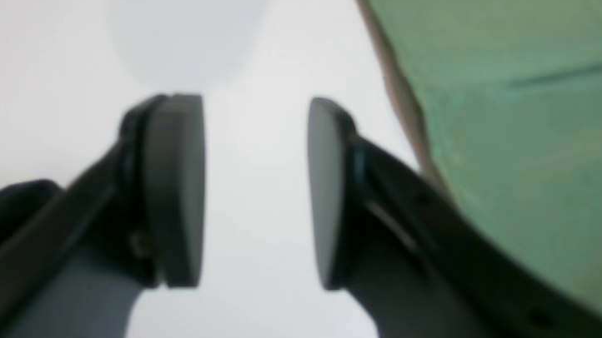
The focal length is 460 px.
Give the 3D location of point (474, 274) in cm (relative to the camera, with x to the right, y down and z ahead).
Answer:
(2.3, 1.4, 6.5)

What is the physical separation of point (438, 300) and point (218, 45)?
0.608 ft

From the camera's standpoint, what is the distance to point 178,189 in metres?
0.087

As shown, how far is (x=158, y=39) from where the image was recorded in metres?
0.216

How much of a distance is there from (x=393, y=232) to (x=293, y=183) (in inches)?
4.87

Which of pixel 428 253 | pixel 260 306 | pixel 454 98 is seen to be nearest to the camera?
pixel 428 253

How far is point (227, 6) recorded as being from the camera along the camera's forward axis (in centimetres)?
23.6

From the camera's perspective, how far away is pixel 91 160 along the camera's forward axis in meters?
0.182

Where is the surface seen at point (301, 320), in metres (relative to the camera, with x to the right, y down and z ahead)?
(0.000, 0.058, 0.176)

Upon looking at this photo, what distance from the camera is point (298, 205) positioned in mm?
196

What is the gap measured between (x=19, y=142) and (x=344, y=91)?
0.149m

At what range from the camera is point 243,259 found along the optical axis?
0.180 metres

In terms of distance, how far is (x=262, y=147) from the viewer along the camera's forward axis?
205 millimetres

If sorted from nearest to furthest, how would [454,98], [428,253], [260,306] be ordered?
[428,253]
[260,306]
[454,98]

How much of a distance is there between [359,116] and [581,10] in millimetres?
166

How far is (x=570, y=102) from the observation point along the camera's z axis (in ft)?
0.828

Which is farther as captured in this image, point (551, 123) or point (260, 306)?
point (551, 123)

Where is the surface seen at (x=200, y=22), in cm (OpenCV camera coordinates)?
(-5.1, -7.4, 22.7)

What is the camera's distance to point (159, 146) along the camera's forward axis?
0.087 metres

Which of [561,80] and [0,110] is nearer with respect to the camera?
[0,110]

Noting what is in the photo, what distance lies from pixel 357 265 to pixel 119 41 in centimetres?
17.2

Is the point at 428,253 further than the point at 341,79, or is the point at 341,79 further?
the point at 341,79

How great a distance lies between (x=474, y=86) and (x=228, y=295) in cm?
16.4
